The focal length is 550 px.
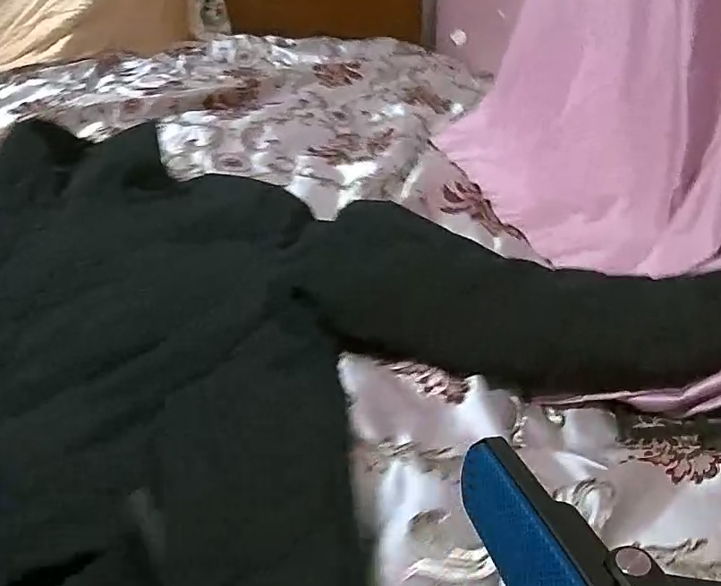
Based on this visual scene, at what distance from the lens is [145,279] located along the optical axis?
0.47 metres

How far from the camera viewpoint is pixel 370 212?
23.48 inches

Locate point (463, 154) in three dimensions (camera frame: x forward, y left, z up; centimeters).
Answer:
(85.3, -17.0, 21.5)

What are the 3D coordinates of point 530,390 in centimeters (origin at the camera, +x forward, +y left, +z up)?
(43.3, -14.2, -7.7)

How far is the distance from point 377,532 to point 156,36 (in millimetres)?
1706

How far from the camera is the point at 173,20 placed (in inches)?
62.44

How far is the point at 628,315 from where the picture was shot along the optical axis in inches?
17.48

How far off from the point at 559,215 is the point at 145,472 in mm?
632

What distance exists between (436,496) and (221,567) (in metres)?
0.14

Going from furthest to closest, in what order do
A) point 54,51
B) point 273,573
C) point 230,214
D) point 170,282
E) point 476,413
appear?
point 54,51, point 230,214, point 170,282, point 476,413, point 273,573

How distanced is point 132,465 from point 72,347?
0.545 feet

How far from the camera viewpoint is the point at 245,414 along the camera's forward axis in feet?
1.04

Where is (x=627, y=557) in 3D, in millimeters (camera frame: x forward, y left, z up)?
(76, -47, -42)

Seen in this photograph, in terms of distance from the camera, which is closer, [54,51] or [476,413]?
[476,413]

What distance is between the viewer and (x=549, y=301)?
49.2 centimetres

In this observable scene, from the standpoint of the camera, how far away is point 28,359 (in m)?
0.35

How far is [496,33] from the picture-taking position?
1.40 m

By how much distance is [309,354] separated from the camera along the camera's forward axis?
405 mm

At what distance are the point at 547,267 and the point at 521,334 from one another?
0.13 meters

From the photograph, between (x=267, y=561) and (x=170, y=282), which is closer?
(x=267, y=561)

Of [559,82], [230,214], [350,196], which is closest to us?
[230,214]

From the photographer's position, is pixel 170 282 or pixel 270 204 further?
pixel 270 204

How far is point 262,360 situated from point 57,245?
27.1 centimetres
